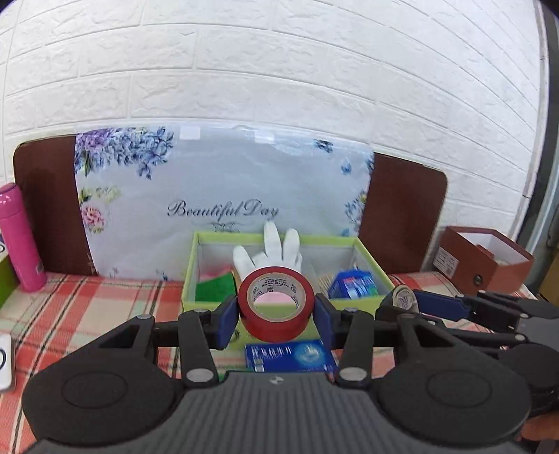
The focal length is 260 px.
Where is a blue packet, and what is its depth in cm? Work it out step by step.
Pixel: (353, 283)
Edge pixels: (328, 288), (373, 280)
Span in the image = √((373 − 328)² + (288 − 280)²) = 46 px
Real span ≈ 6.3 cm
Depth = focal length × real span ÷ span in the image = 260 × 6.3 ÷ 46 = 35.6 cm
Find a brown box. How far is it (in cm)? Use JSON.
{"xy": [484, 258], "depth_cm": 40.9}
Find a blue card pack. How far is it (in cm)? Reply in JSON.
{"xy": [292, 356], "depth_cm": 29.5}
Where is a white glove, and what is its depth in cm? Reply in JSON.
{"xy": [275, 251], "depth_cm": 39.6}
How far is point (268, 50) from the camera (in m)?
0.312
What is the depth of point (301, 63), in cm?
33.0
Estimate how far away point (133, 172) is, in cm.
33.1
